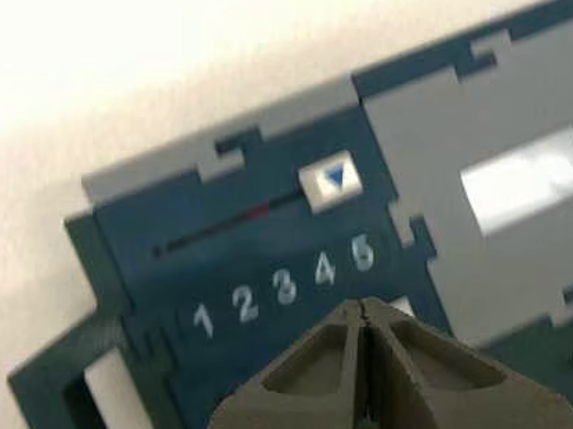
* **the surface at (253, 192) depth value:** 8.2 inches
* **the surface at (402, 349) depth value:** 4.0 inches
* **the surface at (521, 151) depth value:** 8.5 inches
